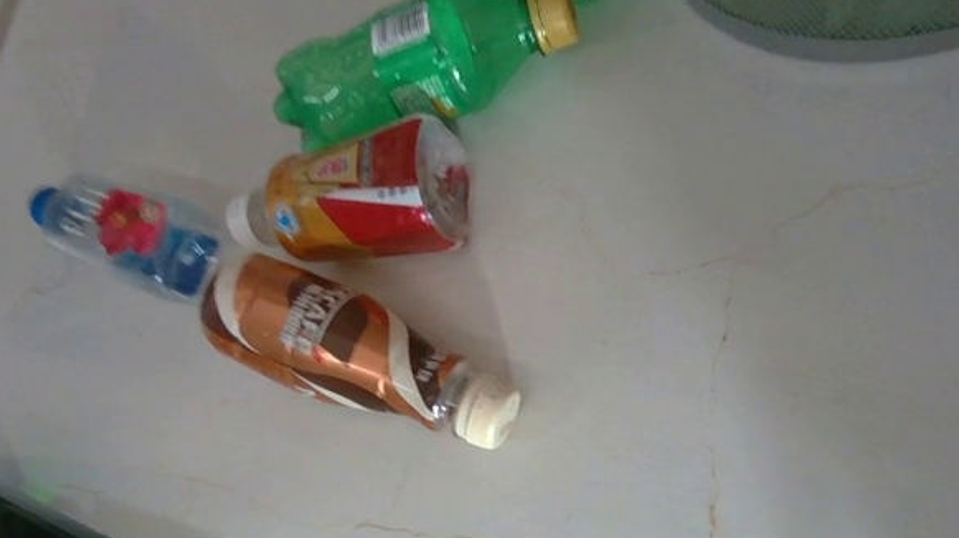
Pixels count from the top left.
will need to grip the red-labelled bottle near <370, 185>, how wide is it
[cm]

5.7 centimetres

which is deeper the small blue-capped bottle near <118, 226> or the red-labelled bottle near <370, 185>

The small blue-capped bottle

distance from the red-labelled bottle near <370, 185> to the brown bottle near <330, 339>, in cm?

7.3 centimetres

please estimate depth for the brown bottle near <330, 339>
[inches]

11.7 inches

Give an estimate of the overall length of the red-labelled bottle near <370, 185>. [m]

0.124 metres

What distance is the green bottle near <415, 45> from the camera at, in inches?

12.0 inches

